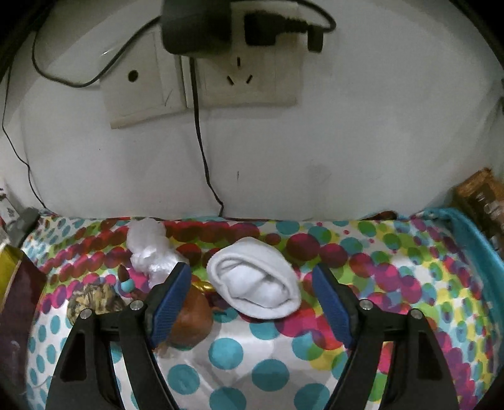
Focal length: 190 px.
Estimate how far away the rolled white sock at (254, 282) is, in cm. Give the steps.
Physical size ~ 4.6 cm
Endpoints: (229, 305), (283, 256)
Size in the image = sqrt((283 - 229)**2 + (305 - 256)**2) = 73 px
Distance from the camera = focal length * physical size / size in the image = 190 * 4.6 / 73 = 12.0 cm
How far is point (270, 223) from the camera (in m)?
0.20
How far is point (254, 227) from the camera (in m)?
0.19
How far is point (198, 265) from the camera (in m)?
0.16
